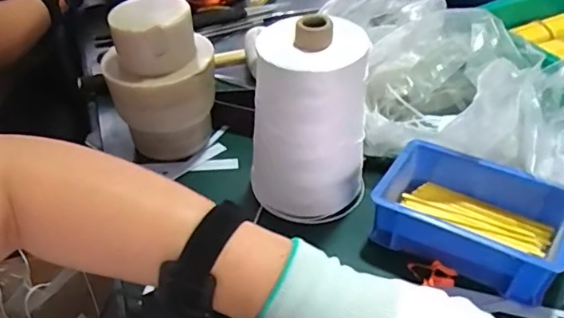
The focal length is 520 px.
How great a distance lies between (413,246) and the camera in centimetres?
45.2

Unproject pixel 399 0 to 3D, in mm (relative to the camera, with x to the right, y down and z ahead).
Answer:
(140, -191, 666)

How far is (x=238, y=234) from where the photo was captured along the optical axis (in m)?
0.32

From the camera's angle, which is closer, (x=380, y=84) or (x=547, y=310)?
(x=547, y=310)

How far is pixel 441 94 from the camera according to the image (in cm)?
60.2

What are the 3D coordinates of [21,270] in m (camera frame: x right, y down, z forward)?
(-0.442, 0.189, 0.829)

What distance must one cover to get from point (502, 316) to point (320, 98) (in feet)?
0.71

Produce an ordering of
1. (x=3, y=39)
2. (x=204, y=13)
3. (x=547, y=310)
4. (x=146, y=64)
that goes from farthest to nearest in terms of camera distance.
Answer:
(x=204, y=13) > (x=3, y=39) > (x=146, y=64) > (x=547, y=310)

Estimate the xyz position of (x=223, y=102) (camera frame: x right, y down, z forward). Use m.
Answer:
(-0.067, -0.063, 0.584)

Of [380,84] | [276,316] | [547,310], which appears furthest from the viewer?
[380,84]

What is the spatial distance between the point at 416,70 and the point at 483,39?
7.4cm

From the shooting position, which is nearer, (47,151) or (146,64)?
(47,151)

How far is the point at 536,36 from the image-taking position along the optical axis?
2.180 feet

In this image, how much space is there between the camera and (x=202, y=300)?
0.31 meters

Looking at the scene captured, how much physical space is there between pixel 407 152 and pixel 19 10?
2.037ft

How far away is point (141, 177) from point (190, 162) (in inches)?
8.92

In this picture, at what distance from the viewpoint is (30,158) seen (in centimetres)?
30.9

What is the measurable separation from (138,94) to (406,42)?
29.3 centimetres

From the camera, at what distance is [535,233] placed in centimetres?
45.8

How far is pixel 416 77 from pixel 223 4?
1.256 ft

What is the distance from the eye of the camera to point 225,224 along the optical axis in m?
0.32

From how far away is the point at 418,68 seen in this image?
589 mm
